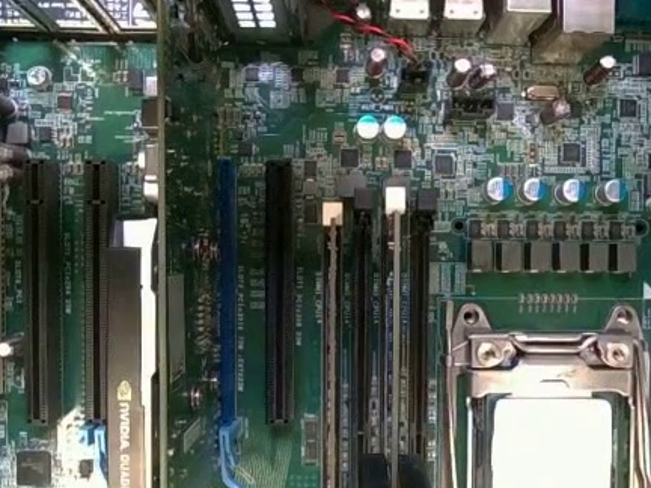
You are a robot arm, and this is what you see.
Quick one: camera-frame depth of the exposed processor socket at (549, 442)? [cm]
20cm.
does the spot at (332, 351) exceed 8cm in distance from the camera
Yep.
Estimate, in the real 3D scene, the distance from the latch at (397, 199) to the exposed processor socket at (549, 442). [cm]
10cm.
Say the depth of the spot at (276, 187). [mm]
205mm.
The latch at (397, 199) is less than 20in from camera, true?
Yep.
